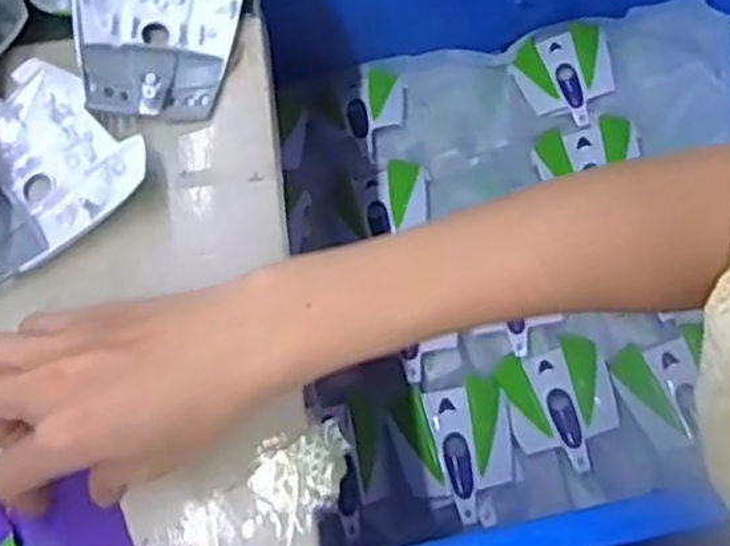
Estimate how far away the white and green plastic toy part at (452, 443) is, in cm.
66.6
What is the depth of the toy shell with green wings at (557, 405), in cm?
68.3
